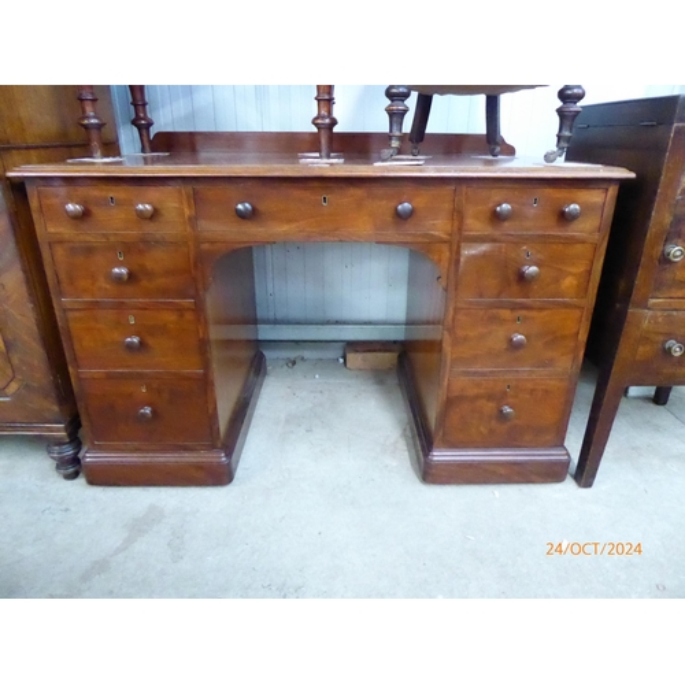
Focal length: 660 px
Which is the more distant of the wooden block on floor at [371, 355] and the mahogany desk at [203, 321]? the wooden block on floor
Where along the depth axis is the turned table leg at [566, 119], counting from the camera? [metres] roughly 1.389 metres
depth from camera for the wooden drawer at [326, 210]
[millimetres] roughly 1314 millimetres
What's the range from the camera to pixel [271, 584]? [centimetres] roughly 128.6 centimetres
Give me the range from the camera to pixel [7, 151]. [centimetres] roughly 132.4 centimetres
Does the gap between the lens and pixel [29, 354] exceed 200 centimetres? no
